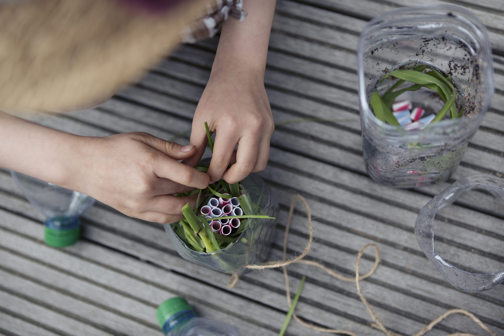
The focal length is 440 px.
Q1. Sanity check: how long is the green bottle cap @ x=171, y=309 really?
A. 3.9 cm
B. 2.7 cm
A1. B

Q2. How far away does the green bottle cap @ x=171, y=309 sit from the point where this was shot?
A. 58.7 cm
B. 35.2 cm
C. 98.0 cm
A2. B

